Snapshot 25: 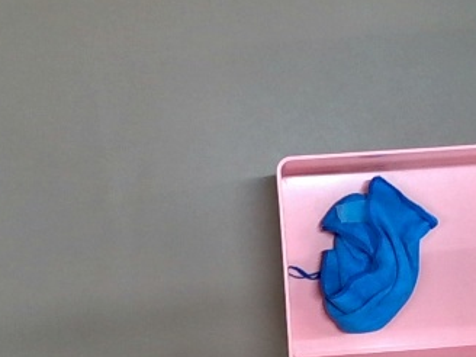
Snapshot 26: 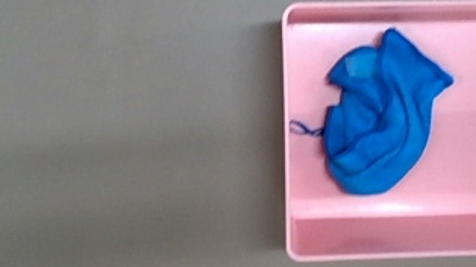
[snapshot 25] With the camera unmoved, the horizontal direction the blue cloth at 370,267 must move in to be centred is left.
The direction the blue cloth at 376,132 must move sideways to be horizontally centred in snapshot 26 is left.
